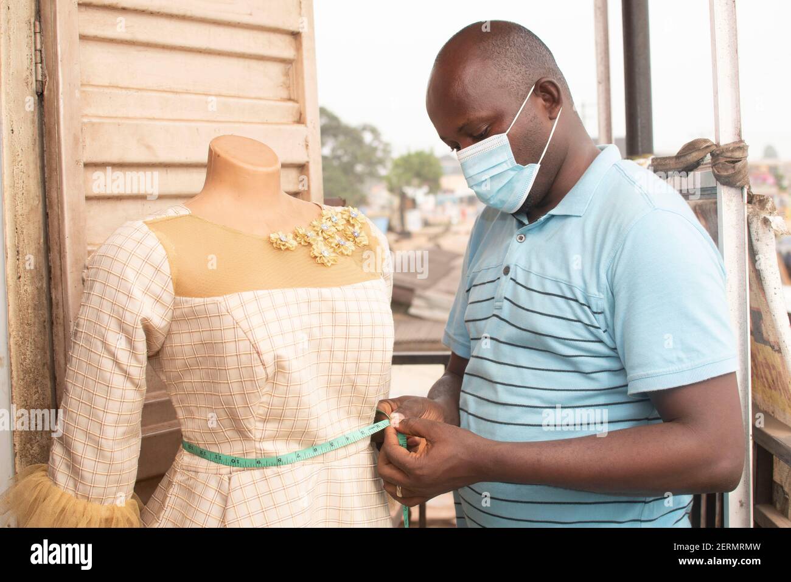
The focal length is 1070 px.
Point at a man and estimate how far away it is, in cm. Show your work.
Location: (564, 318)
Endpoints: (513, 25), (604, 524)
Size in the image = sqrt((604 - 513)^2 + (524 - 25)^2) = 507 px
Actual size: about 60.7 cm
Depth = focal length * actual size / size in the image = 1070 * 60.7 / 507 = 128.1 cm
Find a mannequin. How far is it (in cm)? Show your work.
Location: (247, 189)
Endpoints: (206, 162), (300, 224)
Size in the image = sqrt((300 - 206)^2 + (224 - 162)^2) = 113 px
Actual size: about 13.8 cm
Depth = focal length * actual size / size in the image = 1070 * 13.8 / 113 = 130.7 cm
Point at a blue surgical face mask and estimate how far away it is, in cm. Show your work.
Location: (501, 168)
Endpoints: (487, 205), (534, 84)
Size in the image = sqrt((534 - 487)^2 + (205 - 84)^2) = 130 px
Actual size: about 16.1 cm
Depth = focal length * actual size / size in the image = 1070 * 16.1 / 130 = 132.5 cm
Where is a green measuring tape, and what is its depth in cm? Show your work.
Location: (300, 453)
Endpoints: (184, 450), (406, 447)
Size in the image = sqrt((406 - 184)^2 + (450 - 447)^2) = 222 px
Actual size: about 26.6 cm
Depth = focal length * actual size / size in the image = 1070 * 26.6 / 222 = 128.2 cm
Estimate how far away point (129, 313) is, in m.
1.214
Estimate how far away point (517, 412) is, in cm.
130.5
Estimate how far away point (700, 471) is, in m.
1.189
